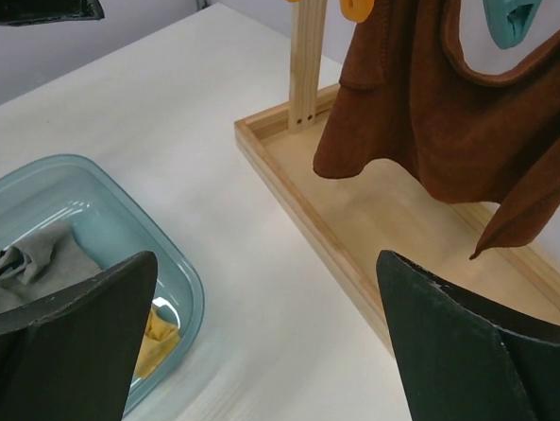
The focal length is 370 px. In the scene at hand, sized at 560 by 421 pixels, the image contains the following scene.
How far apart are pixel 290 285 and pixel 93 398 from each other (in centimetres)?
41.1

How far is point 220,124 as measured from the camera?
0.68m

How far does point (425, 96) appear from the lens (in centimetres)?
35.3

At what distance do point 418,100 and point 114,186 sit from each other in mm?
381

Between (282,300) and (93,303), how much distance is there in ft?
1.33

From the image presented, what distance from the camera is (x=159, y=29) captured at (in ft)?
3.04

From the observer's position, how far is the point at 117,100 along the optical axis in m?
0.72

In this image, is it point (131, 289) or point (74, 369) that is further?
point (131, 289)

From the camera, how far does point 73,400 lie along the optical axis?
8.7 cm

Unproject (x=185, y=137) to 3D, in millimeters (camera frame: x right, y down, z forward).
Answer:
(-169, -130, 660)

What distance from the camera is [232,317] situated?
0.47 meters

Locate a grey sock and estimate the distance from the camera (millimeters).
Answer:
(30, 264), 459 millimeters

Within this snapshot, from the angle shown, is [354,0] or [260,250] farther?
[260,250]

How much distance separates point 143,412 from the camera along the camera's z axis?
1.340 ft

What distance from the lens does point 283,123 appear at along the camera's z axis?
0.64 meters

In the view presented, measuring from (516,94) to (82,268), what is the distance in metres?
0.52

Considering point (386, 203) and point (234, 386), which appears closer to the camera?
point (234, 386)

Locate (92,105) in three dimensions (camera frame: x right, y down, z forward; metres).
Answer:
(-0.367, -0.205, 0.712)
